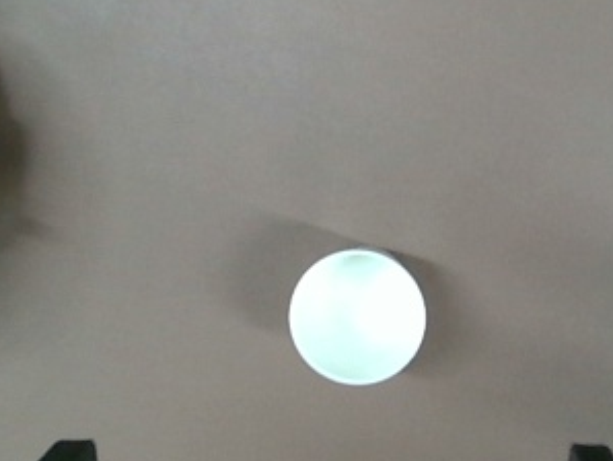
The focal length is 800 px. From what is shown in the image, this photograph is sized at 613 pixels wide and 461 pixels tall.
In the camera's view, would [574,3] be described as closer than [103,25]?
Yes

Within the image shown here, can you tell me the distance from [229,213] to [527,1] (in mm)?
239

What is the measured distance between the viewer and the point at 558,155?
0.504 meters

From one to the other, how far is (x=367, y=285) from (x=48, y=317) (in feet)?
0.762

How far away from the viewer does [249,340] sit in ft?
1.795

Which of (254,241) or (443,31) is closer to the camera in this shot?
(443,31)

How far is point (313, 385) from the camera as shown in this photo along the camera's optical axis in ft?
1.789

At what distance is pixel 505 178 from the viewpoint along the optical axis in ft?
1.675

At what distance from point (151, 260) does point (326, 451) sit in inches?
6.89

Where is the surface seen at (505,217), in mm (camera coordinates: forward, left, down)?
(514, -130, -9)

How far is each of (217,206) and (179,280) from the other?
0.185 ft

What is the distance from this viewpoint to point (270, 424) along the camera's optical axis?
55.3cm

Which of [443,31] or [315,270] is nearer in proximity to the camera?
[315,270]

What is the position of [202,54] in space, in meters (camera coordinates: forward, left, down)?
(0.525, 0.067, -0.116)

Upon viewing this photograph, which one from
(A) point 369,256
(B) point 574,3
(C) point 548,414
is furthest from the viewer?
(C) point 548,414

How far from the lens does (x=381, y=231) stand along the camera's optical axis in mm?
526

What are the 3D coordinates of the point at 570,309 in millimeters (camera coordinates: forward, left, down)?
(516, -175, 52)

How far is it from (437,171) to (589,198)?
0.331 ft

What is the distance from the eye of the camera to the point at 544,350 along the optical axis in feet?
1.712

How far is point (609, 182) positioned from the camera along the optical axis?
502 mm

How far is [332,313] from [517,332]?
0.444 feet

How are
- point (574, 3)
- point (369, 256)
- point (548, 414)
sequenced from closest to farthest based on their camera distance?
point (369, 256), point (574, 3), point (548, 414)

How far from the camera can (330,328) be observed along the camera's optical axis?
47.2cm
